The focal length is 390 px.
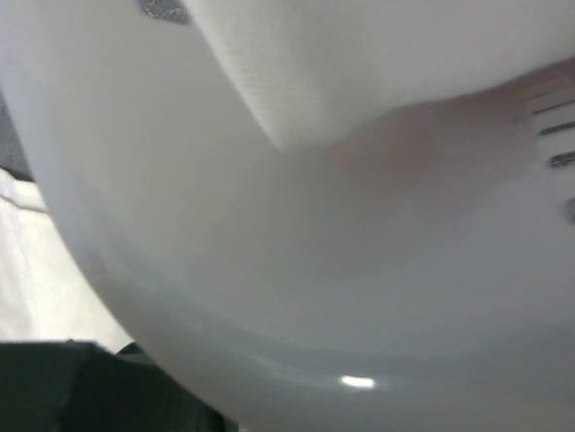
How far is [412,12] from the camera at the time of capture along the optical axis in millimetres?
118

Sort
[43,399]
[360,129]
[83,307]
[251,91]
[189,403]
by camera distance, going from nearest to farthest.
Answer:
[43,399] → [189,403] → [360,129] → [251,91] → [83,307]

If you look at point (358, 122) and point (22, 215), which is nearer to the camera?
point (358, 122)

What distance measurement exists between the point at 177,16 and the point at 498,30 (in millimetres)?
129

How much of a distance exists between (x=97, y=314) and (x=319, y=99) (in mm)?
200

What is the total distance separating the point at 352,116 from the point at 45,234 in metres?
0.232

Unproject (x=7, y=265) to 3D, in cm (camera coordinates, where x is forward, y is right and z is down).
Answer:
(30.5, -22.6, 4.0)

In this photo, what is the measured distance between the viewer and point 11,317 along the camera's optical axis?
0.319 m

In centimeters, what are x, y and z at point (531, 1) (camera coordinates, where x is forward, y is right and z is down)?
(10.1, 6.5, -5.7)

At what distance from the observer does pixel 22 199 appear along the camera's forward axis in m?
0.271

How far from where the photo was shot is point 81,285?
0.248m

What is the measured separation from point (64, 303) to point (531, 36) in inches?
11.69

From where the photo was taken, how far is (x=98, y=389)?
37 mm

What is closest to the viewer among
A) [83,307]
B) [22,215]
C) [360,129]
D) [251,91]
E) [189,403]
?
[189,403]

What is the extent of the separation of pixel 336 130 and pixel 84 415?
0.379 ft

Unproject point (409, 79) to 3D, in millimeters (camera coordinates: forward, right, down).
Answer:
(123, 39, -44)

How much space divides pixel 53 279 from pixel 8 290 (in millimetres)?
82

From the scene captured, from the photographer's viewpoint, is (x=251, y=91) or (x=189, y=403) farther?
(x=251, y=91)

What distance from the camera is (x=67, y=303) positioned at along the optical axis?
26.3 centimetres

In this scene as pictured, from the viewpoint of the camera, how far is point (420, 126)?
117mm

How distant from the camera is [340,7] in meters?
0.129

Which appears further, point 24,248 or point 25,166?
point 24,248

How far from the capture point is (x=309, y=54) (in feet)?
0.460
